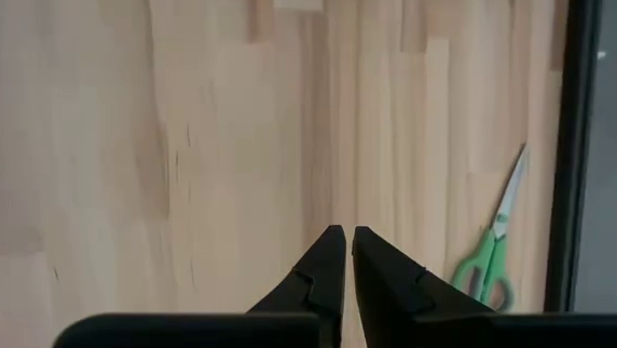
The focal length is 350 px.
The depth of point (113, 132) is 272 mm.
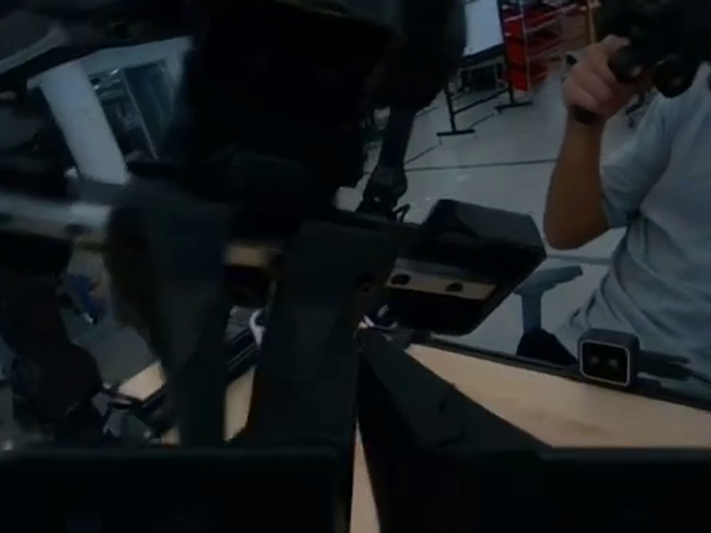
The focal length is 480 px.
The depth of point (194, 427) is 105 mm.
